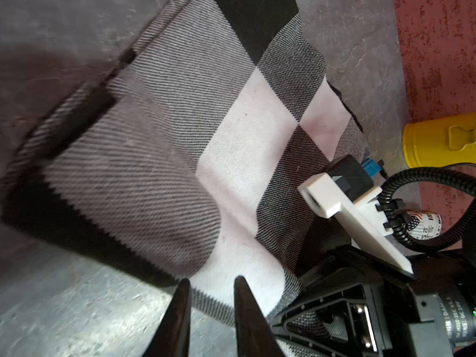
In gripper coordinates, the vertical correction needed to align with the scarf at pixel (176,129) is 0.04 m up.
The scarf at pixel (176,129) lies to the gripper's left.
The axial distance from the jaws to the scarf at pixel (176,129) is 0.09 m.
